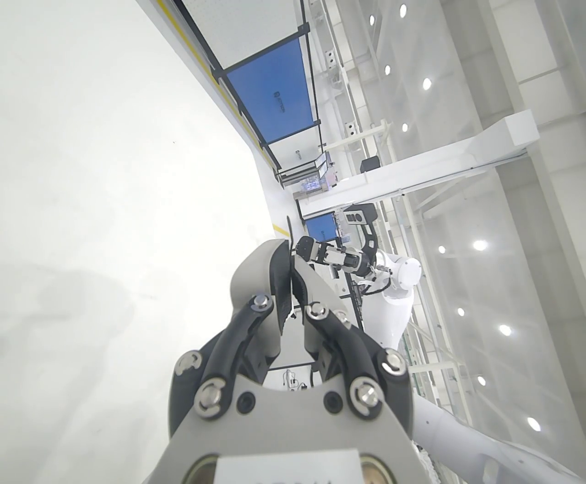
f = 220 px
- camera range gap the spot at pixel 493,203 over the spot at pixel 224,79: 0.7 metres
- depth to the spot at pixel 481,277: 3.2 metres
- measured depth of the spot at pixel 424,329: 4.9 metres
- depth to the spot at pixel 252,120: 2.7 metres
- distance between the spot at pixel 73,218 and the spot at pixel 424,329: 6.1 metres
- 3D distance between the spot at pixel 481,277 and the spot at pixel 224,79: 4.4 metres
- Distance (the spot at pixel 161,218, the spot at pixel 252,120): 3.0 metres
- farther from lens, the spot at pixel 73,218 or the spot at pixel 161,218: the spot at pixel 161,218
